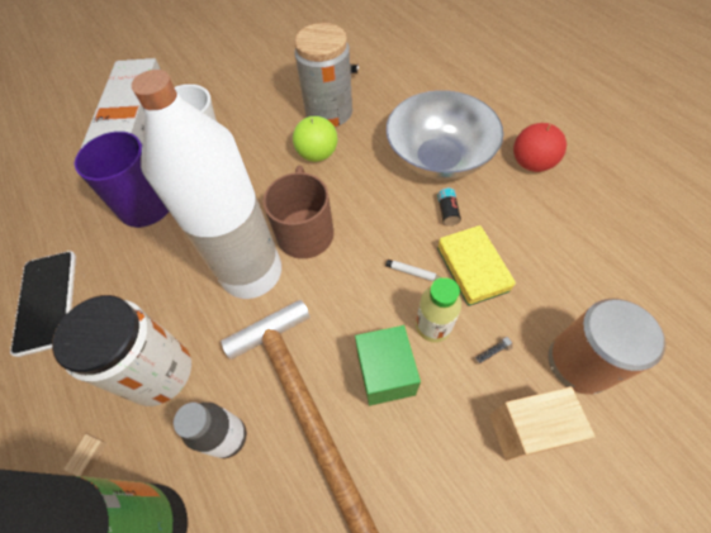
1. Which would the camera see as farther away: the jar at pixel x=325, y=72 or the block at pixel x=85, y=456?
The jar
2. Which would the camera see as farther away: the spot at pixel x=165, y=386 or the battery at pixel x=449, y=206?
The battery at pixel x=449, y=206
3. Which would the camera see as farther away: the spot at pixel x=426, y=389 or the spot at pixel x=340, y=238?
The spot at pixel x=340, y=238
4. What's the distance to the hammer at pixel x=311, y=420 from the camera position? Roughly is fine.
Around 472 millimetres
